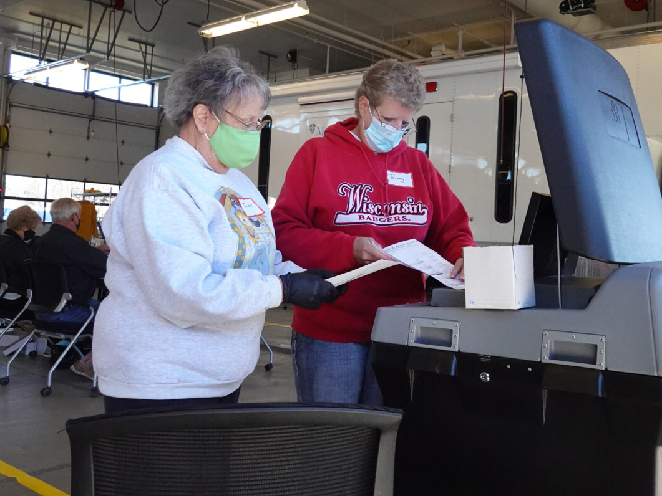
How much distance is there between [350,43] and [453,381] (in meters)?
12.6

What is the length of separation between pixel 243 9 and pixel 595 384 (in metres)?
11.9

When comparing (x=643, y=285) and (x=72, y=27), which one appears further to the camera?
(x=72, y=27)

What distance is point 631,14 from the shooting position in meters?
11.2

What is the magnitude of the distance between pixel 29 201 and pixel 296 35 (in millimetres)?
7793

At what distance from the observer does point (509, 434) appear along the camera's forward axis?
3.95ft

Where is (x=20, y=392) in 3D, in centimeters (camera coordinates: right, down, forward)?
(-205, 96, 437)

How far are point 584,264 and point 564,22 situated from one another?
8419 mm

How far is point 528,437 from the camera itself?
1.18 meters

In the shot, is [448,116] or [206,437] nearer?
[206,437]

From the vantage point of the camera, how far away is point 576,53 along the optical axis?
1343 mm

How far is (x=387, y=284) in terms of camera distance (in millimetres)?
1802

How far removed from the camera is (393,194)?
185 cm

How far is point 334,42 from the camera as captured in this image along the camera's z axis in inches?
541

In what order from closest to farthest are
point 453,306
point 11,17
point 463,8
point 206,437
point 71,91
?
point 206,437 → point 453,306 → point 463,8 → point 11,17 → point 71,91

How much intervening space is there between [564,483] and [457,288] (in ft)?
1.38

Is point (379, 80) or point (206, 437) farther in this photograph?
point (379, 80)

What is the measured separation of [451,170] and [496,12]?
279 inches

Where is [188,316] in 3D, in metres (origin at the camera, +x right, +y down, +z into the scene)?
(-0.26, 0.13, 1.23)

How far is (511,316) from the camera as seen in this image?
121 centimetres

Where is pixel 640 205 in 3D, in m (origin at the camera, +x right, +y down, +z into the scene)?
(0.67, -0.09, 1.43)

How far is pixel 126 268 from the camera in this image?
131cm

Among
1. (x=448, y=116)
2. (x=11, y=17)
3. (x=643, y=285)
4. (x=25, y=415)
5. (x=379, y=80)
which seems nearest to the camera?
(x=643, y=285)
